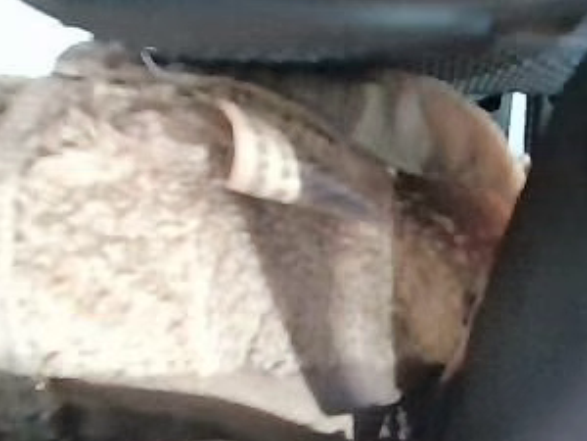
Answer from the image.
### Depth check: which is nearer the camera, point [402, 0] or point [57, 95]?
Point [402, 0].

### What distance separates point [552, 320] from the camera?
6.2 centimetres.

### i need the depth for point [537, 181]
6.3 centimetres.

### Please report the distance between the lens and point [527, 373].
6.8 centimetres.

